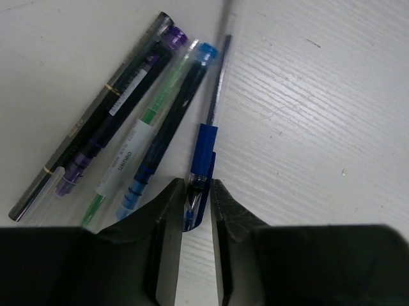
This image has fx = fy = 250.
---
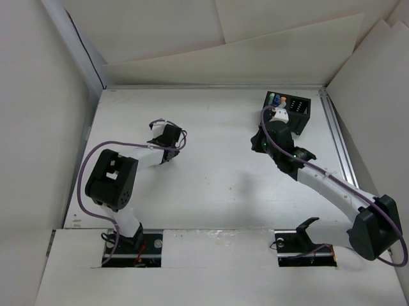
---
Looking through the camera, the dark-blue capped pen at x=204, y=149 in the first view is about 14.3 cm away.
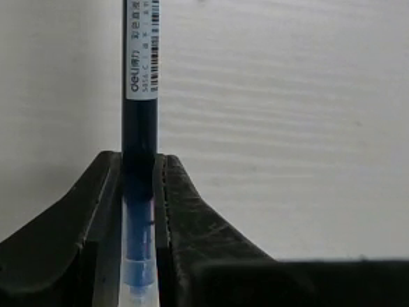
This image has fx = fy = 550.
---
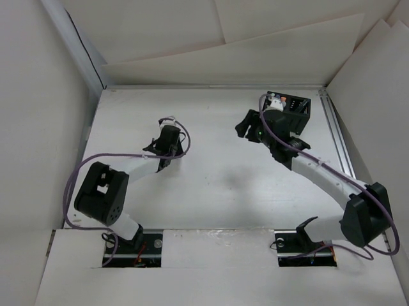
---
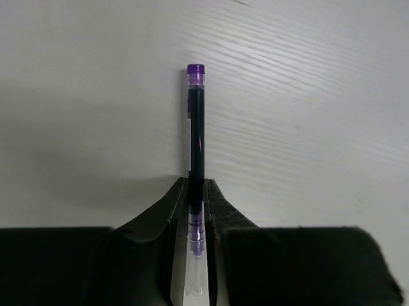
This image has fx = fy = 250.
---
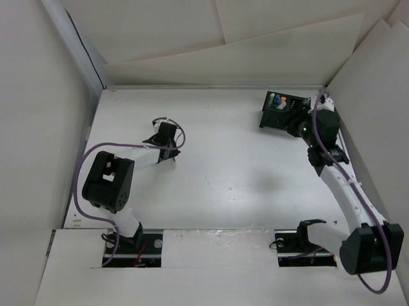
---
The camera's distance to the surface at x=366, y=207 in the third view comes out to 22.7 cm.
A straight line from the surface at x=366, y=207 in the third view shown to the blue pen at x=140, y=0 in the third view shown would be 13.6 cm long.
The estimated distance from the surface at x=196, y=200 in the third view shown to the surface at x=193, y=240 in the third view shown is 2.1 cm.
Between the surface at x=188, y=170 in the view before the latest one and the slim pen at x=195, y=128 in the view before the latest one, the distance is 3.0 cm.
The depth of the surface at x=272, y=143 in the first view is 15.3 cm.
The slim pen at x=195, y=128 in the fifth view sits 14.0 cm from the camera.
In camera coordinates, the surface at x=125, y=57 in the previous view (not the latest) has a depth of 13.5 cm.
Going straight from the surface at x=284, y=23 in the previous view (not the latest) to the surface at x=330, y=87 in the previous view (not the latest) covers 5.1 cm.
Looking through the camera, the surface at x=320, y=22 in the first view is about 14.3 cm away.
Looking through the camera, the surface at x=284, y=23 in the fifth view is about 14.6 cm away.
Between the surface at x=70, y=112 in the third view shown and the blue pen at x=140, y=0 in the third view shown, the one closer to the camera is the blue pen at x=140, y=0 in the third view shown.
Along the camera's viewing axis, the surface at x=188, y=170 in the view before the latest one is 15.6 cm out.
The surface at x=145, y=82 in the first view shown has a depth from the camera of 13.6 cm.
